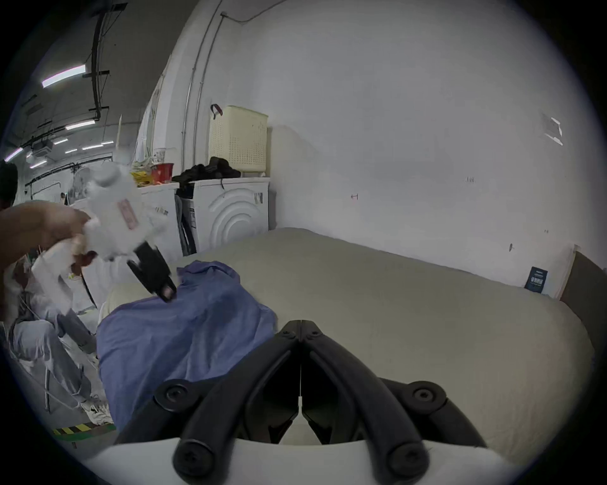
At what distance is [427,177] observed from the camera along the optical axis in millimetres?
737

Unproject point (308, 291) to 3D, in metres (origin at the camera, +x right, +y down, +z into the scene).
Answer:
(0.014, 0.146, 0.530)

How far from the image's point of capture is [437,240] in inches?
30.60

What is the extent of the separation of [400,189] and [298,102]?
3.032 ft

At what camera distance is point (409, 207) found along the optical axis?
83.5 cm

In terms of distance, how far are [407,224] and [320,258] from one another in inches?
20.44

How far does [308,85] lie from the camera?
3.098 ft

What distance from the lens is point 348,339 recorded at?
0.351m

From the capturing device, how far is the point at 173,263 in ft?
2.085

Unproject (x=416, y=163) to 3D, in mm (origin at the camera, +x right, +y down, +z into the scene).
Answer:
(581, -414, 751)

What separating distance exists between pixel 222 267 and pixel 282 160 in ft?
3.142

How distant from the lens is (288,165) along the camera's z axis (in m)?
1.221

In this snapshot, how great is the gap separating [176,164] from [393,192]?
69.51 inches

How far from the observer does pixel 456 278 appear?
1.976 feet

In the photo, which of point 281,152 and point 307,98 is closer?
point 307,98

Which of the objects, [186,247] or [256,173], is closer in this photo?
[186,247]

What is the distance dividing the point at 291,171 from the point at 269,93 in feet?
2.528

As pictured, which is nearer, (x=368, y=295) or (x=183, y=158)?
(x=368, y=295)

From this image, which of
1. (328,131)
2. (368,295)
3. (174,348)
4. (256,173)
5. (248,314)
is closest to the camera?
(174,348)

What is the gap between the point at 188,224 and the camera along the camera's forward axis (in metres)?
0.860

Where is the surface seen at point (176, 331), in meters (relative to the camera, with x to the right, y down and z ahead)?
(-0.287, 0.201, 0.309)

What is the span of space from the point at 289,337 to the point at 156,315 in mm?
466

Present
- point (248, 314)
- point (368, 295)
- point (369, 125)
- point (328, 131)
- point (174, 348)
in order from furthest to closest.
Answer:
point (328, 131) > point (369, 125) > point (368, 295) > point (248, 314) > point (174, 348)
